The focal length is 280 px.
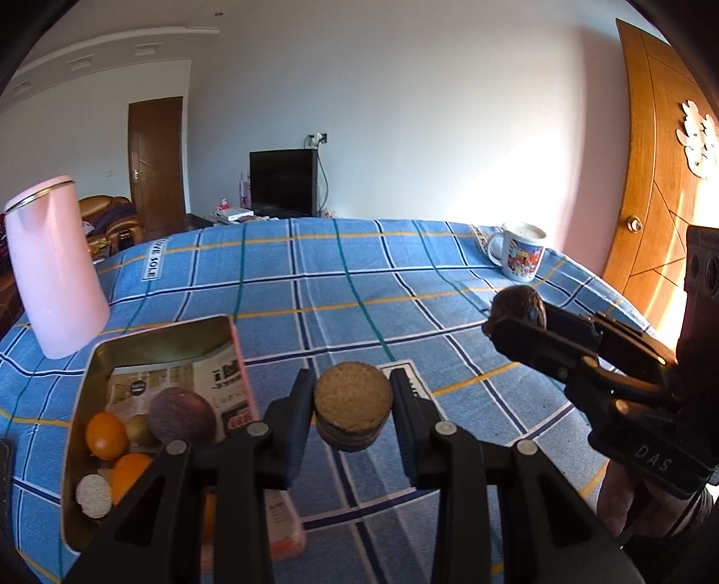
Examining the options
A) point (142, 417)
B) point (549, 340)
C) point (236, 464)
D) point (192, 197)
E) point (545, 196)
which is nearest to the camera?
point (236, 464)

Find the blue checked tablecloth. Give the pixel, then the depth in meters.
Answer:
[359,288], 0.380 meters

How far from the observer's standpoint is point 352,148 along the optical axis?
1.426m

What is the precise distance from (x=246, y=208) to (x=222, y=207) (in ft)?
0.720

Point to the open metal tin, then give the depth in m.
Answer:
(166, 342), 0.214 m

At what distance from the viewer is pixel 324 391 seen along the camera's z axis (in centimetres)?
10.9

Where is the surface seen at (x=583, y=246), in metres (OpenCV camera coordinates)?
(0.971, -0.255, 0.828)

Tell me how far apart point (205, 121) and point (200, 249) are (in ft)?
11.324

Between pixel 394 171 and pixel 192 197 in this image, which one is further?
pixel 192 197

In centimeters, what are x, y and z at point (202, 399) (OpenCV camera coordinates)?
(-10.0, 6.1, 15.8)

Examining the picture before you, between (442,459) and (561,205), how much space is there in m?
1.237

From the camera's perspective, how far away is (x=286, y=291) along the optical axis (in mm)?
362

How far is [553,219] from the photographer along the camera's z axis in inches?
34.94

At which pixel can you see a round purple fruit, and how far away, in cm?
(181, 418), 13.7 cm

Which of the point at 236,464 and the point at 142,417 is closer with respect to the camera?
the point at 236,464

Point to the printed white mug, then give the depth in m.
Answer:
(521, 256), 0.425 m

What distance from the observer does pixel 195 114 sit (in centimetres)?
263.6

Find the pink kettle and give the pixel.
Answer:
(55, 265)

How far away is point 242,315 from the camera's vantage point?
12.03 inches

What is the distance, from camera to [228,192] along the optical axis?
8.459 ft

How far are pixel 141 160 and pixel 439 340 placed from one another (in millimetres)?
4446

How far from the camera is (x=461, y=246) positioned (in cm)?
49.3
